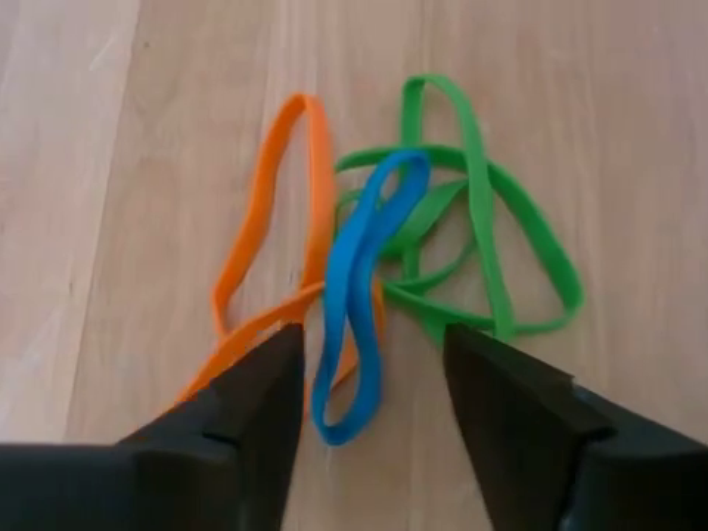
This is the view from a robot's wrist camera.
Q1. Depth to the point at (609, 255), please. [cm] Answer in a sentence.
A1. The camera sees the point at (609, 255) at a depth of 12.3 cm.

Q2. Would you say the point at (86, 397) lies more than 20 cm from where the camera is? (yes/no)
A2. No

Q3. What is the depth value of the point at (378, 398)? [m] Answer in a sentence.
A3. The point at (378, 398) has a depth from the camera of 0.119 m.

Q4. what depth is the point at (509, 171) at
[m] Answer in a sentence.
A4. The estimated depth of the point at (509, 171) from the camera is 0.131 m.

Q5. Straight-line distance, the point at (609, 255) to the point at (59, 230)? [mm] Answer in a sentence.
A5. The real-world distance between the point at (609, 255) and the point at (59, 230) is approximately 155 mm.

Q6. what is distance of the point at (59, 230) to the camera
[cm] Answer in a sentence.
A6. Looking through the camera, the point at (59, 230) is about 14.0 cm away.

